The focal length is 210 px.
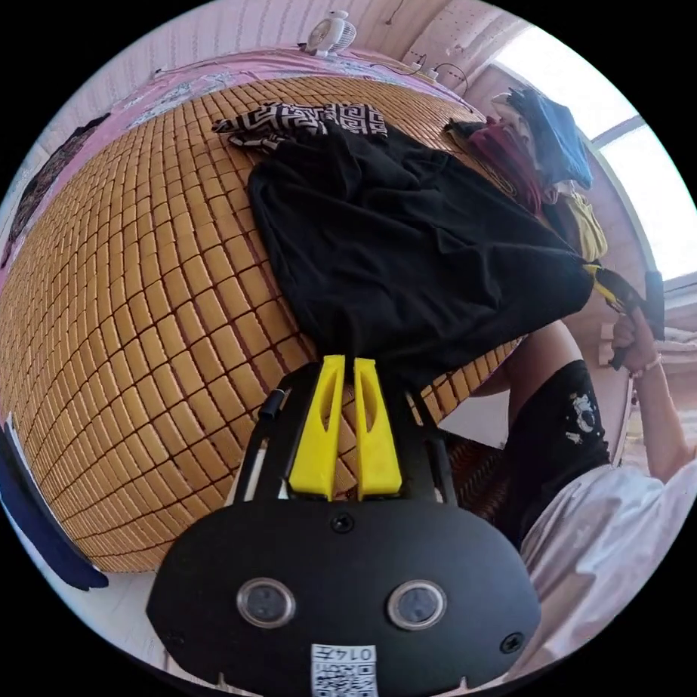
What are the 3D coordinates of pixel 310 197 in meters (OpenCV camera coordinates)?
(-0.046, -0.184, 0.220)

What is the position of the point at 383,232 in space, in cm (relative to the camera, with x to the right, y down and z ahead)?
(4.3, -14.4, 24.1)

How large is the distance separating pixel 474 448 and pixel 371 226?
53.4 centimetres

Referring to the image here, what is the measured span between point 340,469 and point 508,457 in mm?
373

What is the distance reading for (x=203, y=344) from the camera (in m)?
0.188

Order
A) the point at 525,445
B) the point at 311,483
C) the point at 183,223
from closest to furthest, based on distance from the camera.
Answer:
the point at 311,483, the point at 183,223, the point at 525,445

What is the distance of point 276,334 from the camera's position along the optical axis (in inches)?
8.21

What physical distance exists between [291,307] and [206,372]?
110mm

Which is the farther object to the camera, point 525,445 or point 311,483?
point 525,445

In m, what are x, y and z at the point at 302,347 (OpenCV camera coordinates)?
(-0.047, -0.001, 0.214)

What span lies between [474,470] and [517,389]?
0.686ft

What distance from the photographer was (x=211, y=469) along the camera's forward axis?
172 millimetres

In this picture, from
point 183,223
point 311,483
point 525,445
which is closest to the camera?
point 311,483

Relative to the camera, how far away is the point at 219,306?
196mm

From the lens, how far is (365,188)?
0.766ft

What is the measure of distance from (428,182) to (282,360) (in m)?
0.362

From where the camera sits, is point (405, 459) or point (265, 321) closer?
point (405, 459)

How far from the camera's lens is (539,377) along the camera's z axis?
12.86 inches

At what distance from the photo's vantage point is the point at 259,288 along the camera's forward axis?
0.686 feet

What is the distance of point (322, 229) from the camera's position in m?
0.231

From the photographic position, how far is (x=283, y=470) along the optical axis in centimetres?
6.2

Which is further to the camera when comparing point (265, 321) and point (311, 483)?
point (265, 321)

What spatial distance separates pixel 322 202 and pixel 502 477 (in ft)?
1.848
